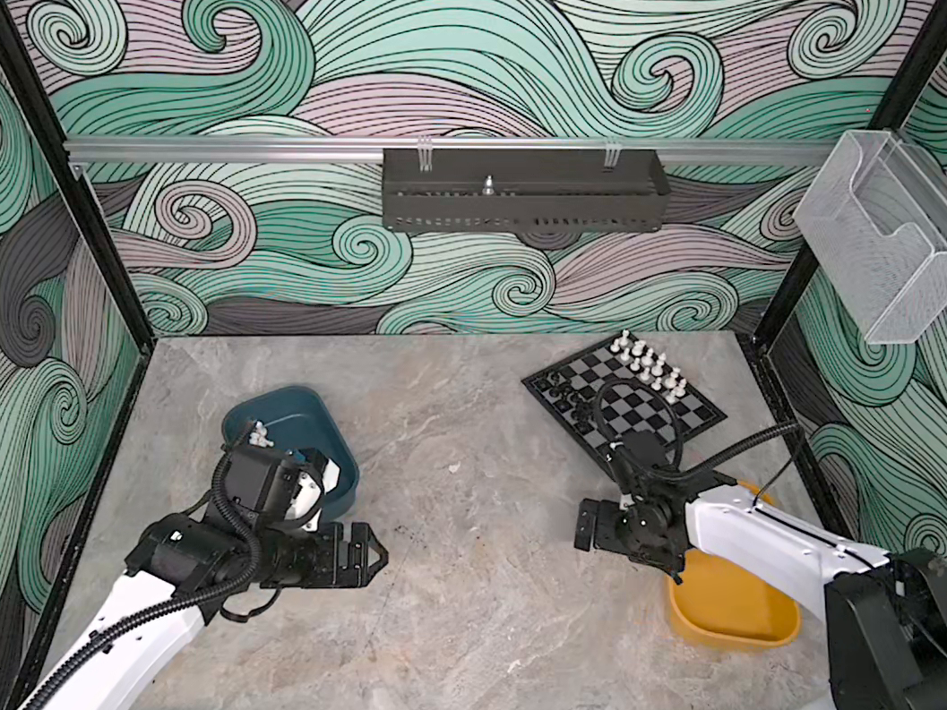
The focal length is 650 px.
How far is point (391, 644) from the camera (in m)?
0.869
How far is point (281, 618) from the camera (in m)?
0.889
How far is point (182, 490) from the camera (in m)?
1.030
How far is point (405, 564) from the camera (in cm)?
94.8
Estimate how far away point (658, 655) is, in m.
0.865
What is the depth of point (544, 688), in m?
0.837
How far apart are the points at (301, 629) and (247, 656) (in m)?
0.076
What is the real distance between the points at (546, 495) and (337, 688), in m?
0.425
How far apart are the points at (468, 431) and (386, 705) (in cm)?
45.7
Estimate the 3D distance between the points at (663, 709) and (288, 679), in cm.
47.7
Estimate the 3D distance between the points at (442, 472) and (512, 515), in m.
0.130
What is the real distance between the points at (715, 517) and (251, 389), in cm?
82.2
